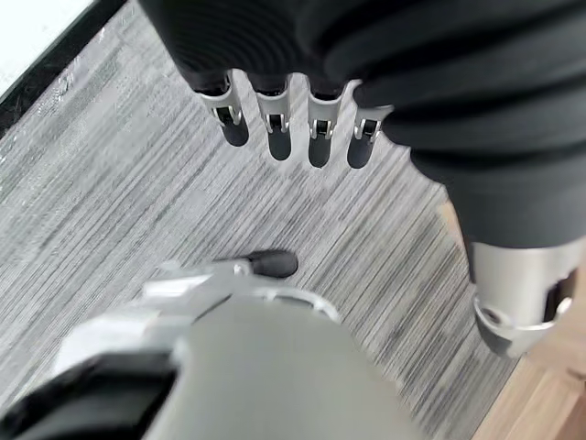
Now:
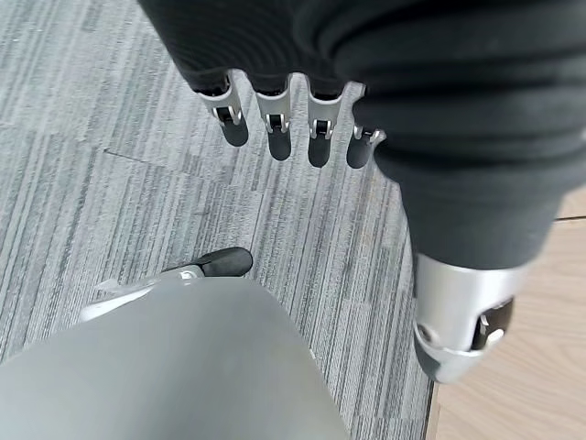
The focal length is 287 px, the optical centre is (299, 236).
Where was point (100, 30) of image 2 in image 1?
hidden
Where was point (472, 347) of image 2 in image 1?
on the gripper
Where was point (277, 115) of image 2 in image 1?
on the gripper
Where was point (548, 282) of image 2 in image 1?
out of view
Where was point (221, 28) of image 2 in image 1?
on the gripper
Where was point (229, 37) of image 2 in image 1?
on the gripper
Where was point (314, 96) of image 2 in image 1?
on the gripper
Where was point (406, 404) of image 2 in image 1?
out of view
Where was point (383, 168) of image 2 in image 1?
on the gripper
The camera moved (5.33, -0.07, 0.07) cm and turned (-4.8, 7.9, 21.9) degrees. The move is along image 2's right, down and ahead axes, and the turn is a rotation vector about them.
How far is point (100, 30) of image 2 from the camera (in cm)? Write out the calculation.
In image 1: hidden, so can't triangulate
Depth ≈ 57.4 cm
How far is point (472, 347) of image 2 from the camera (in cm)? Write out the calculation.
In image 1: it moves with the camera, so can't triangulate
Depth ≈ 7.1 cm
